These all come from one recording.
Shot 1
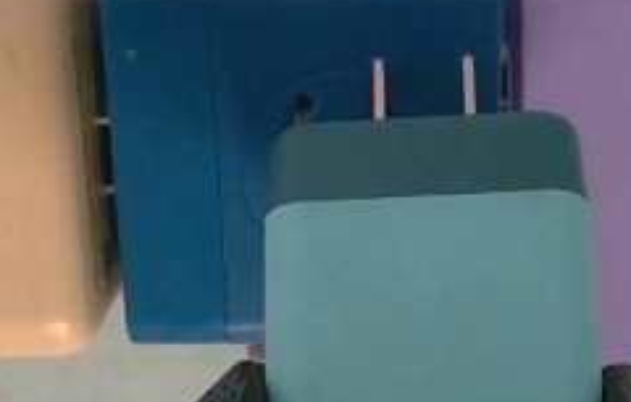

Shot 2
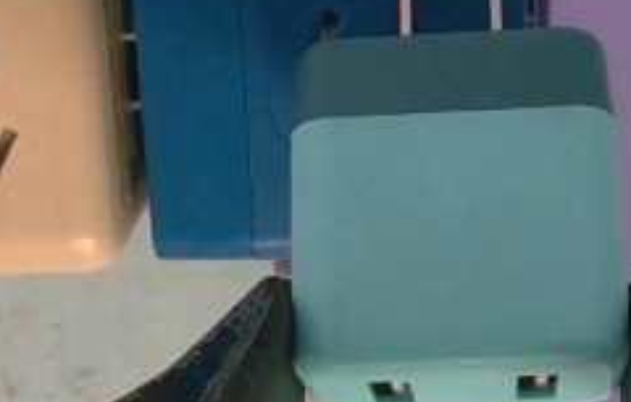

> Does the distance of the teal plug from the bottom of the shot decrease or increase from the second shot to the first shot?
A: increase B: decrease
B
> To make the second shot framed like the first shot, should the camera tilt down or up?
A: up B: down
A
